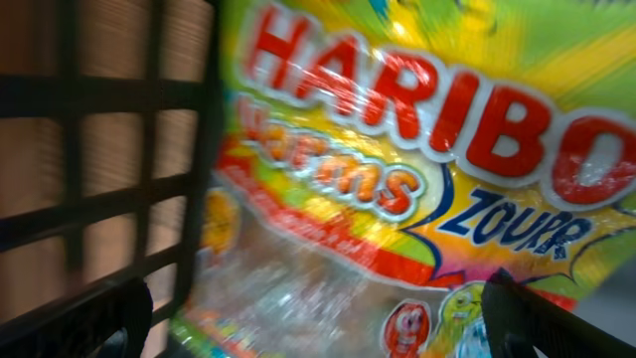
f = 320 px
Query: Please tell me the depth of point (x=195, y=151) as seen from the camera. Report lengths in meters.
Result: Approximately 0.120 m.
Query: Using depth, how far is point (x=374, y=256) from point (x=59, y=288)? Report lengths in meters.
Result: Approximately 0.100 m.
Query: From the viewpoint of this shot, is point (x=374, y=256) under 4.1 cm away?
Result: No.
